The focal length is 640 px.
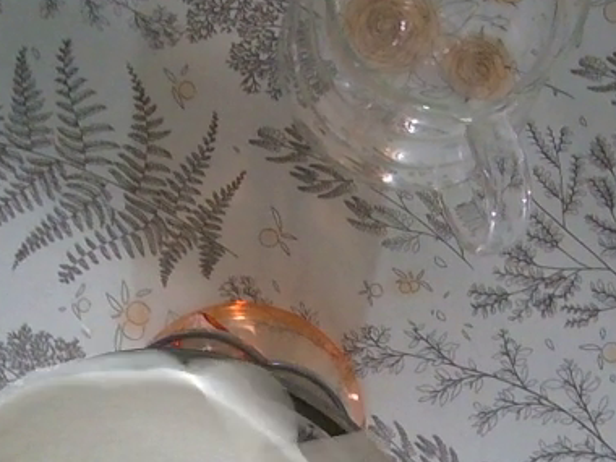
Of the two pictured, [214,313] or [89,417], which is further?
[214,313]

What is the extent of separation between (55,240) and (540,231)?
0.700 ft

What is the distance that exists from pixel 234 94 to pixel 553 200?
14.7 centimetres

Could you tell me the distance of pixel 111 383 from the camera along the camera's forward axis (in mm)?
111

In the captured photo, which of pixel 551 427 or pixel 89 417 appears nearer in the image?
pixel 89 417

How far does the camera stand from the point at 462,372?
27.8 centimetres

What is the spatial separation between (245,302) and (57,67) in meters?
0.13

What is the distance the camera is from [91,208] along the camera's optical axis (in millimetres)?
278

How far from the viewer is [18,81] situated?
279 mm

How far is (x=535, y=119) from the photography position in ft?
0.93

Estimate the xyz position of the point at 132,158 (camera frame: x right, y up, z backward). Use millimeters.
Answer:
(-77, 32, -279)

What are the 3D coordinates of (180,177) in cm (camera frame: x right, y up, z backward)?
(-5.6, 2.3, -27.9)

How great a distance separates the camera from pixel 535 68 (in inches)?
11.14

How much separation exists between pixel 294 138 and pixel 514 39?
105 mm

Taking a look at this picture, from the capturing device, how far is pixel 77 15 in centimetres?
28.1

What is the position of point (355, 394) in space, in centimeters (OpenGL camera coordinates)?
(2.1, -7.3, -27.6)

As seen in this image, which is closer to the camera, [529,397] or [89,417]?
[89,417]

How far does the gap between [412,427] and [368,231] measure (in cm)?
8.9

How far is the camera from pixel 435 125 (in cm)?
28.2

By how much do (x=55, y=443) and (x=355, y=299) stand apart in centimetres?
17.5

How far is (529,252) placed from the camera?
0.28m
